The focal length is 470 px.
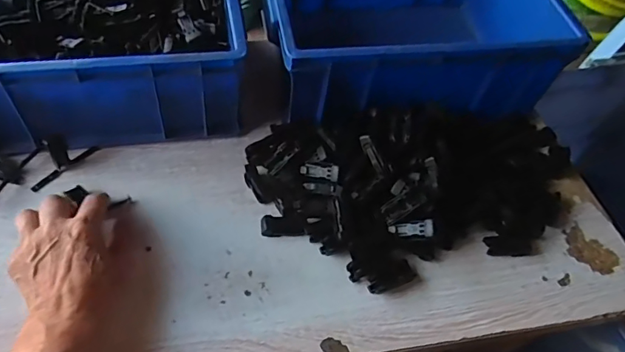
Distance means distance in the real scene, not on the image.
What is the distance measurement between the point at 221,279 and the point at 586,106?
0.741m

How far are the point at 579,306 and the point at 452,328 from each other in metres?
0.138

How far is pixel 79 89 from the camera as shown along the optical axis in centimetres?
47.1

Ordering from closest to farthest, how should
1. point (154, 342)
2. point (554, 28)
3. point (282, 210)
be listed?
point (154, 342), point (282, 210), point (554, 28)

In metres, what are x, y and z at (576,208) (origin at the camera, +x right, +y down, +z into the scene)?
(0.295, 0.037, 0.567)

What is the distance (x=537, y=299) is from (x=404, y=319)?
14.1 cm

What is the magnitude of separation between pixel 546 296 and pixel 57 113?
0.547m

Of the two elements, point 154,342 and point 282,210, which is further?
point 282,210

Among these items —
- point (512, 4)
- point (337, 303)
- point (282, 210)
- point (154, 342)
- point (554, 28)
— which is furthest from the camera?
point (512, 4)

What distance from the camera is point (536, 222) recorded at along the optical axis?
0.538m

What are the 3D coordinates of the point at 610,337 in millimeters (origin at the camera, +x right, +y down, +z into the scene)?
(331, 182, 563)

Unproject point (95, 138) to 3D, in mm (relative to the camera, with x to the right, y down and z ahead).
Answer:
(-256, -44, 533)

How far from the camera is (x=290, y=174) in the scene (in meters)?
0.530

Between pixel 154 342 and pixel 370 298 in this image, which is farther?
pixel 370 298

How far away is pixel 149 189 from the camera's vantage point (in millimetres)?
514

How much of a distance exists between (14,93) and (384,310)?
0.429 meters

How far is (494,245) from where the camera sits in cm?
51.8

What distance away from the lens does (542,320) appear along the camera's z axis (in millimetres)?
484

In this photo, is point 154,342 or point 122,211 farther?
point 122,211

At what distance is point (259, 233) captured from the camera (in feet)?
1.639

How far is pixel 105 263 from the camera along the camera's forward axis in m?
0.409

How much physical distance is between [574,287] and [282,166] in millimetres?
326

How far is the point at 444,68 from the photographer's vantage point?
53.3 centimetres
